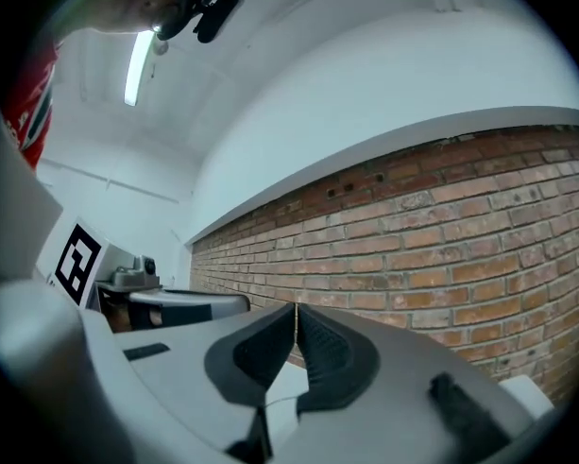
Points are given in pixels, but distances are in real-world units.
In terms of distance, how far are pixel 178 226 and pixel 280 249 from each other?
7.410 ft

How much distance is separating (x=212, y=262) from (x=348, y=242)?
4.243 ft

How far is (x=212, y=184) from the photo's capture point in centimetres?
135.1

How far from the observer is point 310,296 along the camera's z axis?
0.53 m

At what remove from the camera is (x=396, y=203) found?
39.1 cm

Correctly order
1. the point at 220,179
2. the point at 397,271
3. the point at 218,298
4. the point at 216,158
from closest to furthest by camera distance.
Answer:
the point at 218,298 < the point at 397,271 < the point at 220,179 < the point at 216,158

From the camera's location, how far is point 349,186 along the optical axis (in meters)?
0.52

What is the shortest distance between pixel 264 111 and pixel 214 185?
2.684 feet

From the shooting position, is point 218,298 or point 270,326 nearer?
point 270,326

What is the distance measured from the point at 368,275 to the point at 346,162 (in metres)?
0.40

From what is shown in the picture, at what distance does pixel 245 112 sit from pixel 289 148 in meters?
1.43

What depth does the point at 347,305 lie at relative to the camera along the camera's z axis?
42.7 cm

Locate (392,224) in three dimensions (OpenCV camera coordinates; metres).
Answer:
(0.324, -0.025, 0.389)

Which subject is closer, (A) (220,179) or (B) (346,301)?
(B) (346,301)

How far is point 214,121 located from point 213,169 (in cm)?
110.1

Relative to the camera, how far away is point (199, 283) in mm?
1517

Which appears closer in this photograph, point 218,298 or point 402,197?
point 218,298

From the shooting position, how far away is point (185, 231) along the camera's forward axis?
6.577 ft

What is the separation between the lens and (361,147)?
15.21 inches

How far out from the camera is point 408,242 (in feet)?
1.14

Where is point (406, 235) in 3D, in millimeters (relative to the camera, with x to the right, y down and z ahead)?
(351, 11, 353)

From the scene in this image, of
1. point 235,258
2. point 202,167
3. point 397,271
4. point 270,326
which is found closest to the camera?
point 270,326

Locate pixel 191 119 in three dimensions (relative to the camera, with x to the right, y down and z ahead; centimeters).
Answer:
(-159.7, -180.6, 169.4)
